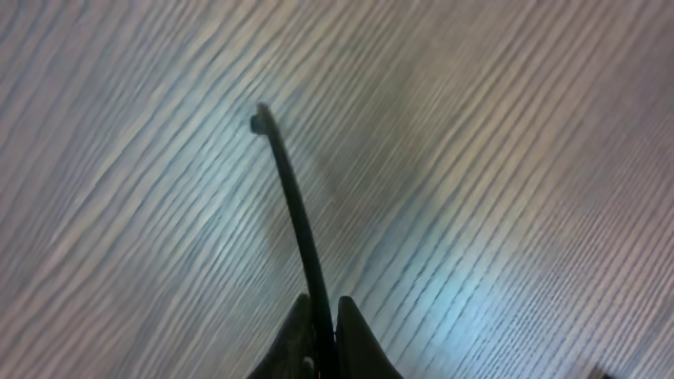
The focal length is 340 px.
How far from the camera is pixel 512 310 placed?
239 millimetres

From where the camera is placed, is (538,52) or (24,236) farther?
(538,52)

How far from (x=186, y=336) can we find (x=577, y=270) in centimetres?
27.3

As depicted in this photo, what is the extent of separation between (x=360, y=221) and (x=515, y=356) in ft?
0.49

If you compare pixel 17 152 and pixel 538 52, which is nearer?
pixel 17 152

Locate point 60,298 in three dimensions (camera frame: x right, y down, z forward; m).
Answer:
(-0.170, 0.068, 0.210)

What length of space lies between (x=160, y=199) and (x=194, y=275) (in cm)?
5.2

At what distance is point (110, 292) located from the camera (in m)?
0.21

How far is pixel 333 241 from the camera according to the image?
22.4cm

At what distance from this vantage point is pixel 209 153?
0.698ft

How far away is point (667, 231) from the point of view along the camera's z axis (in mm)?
247

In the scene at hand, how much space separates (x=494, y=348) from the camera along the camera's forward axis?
24.0cm

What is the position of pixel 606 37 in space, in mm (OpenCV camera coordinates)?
(187, -104, 233)

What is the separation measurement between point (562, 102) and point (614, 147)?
0.05 meters

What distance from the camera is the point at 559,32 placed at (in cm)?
23.0

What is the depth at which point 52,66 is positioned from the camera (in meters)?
0.20

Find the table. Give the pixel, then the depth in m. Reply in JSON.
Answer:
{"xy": [507, 158], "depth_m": 0.232}
